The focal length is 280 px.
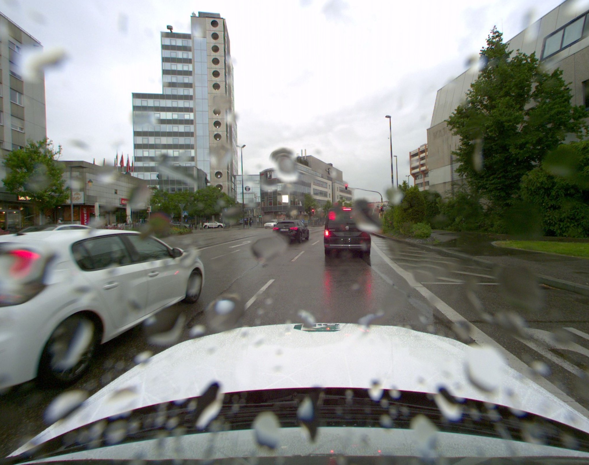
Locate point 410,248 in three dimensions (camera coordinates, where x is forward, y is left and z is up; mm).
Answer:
(13339, -5688, -765)

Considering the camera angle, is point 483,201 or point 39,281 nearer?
point 39,281

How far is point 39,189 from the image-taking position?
2416 centimetres

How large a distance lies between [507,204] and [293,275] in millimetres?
16752

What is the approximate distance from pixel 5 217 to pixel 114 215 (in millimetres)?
12390

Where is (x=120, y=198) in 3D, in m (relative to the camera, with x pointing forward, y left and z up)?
(38.54, 22.88, 4.57)

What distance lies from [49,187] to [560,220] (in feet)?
118

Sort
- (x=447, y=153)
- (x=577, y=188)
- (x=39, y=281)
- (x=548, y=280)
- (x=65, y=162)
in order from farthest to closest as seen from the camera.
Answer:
(x=65, y=162) → (x=447, y=153) → (x=577, y=188) → (x=548, y=280) → (x=39, y=281)

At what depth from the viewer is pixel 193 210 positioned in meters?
69.3

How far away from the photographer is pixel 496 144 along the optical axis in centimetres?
1638

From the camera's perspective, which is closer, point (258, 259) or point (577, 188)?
point (258, 259)

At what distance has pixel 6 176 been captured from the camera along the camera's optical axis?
27247 millimetres

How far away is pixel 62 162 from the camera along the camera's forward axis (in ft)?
102

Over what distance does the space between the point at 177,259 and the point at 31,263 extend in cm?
242

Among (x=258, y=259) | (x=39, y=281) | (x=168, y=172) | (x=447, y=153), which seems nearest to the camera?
(x=39, y=281)

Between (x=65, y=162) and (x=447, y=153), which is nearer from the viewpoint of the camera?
(x=447, y=153)

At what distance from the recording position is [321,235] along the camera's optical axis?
10.9 m

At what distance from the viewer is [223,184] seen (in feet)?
258

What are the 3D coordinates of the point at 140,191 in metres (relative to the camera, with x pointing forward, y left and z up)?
(44.46, 23.37, 6.26)

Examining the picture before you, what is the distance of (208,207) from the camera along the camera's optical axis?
68718mm

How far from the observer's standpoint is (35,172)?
2421 centimetres

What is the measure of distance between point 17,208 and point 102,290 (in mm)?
34311

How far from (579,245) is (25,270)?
14.5 meters
